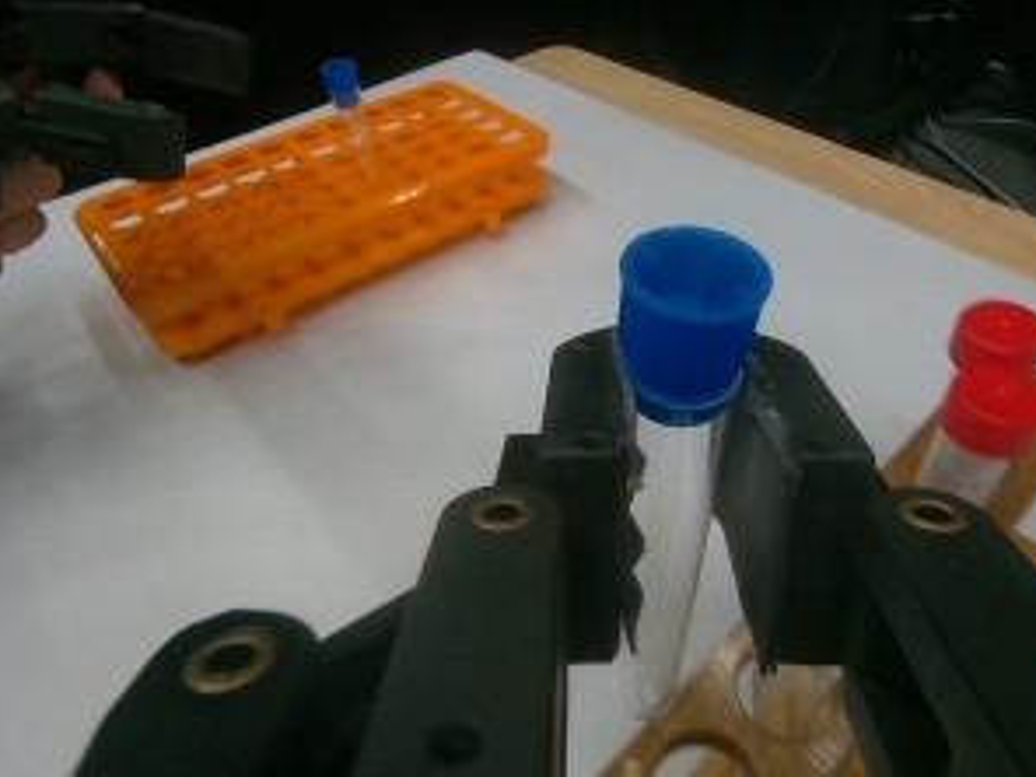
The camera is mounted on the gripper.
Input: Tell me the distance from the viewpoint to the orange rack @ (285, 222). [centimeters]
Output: Depth: 39.4 cm.
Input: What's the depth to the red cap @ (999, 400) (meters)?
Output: Its depth is about 0.163 m.
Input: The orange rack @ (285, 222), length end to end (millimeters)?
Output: About 237 mm, I think.
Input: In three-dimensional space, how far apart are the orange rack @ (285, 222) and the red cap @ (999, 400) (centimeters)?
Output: approx 34.8 cm
